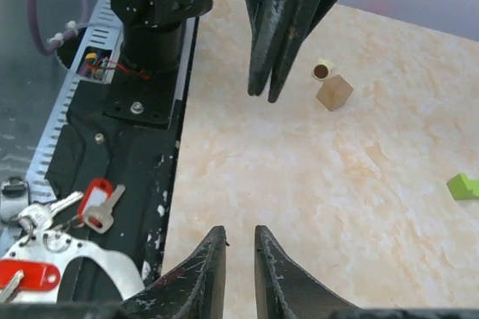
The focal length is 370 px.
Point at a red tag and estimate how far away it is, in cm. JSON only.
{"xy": [41, 280], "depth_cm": 28.9}
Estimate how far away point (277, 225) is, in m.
0.381
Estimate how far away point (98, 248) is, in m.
0.314
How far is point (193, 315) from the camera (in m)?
0.067
